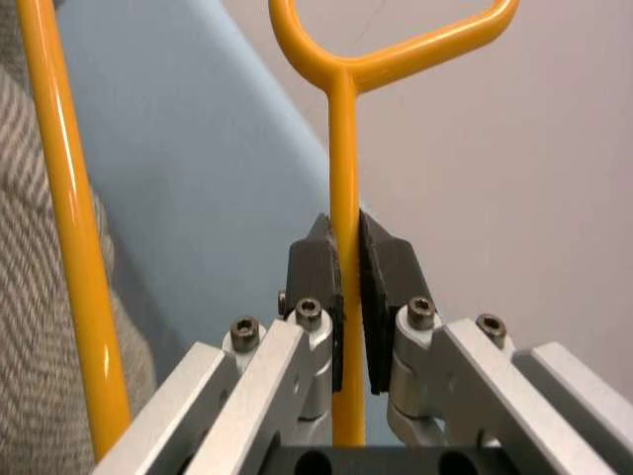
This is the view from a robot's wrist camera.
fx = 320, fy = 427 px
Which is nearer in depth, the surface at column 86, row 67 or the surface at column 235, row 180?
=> surface at column 235, row 180
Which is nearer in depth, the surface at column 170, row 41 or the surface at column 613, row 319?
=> surface at column 613, row 319
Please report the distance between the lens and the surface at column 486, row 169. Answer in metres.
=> 0.591
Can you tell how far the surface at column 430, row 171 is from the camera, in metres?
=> 0.626
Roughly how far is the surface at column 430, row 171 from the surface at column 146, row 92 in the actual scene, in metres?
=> 0.599
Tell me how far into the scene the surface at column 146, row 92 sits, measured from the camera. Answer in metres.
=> 0.675
